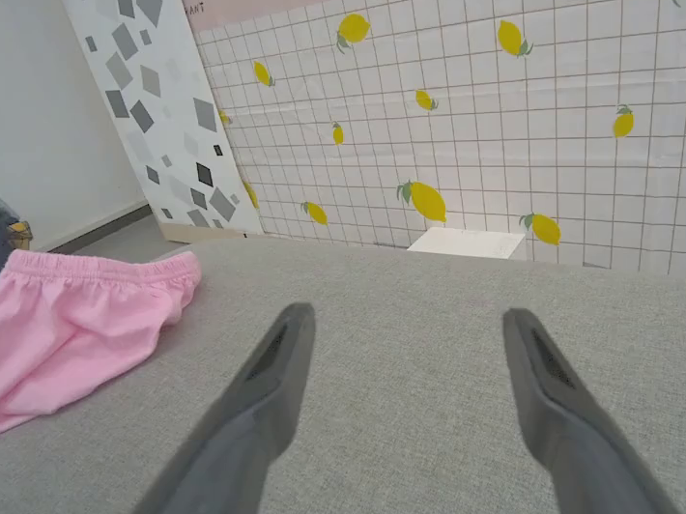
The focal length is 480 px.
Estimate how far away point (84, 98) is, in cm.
170.8
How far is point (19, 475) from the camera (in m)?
0.309
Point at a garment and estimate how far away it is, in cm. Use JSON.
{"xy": [62, 335], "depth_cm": 35.9}
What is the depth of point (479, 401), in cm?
28.0
